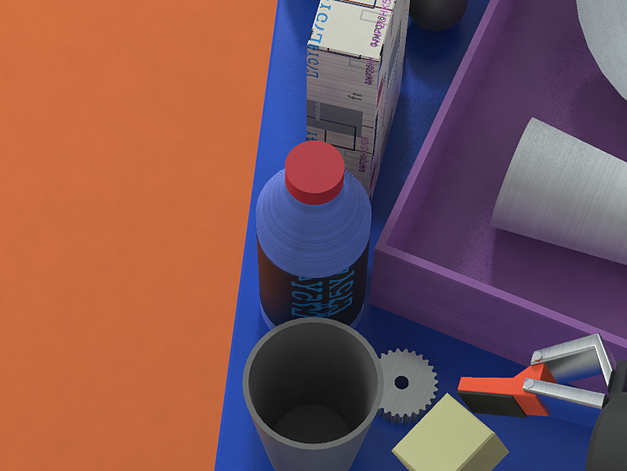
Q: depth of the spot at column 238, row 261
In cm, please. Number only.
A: 195.7
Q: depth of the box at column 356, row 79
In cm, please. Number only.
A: 88.3
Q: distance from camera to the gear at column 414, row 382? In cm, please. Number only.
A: 96.1
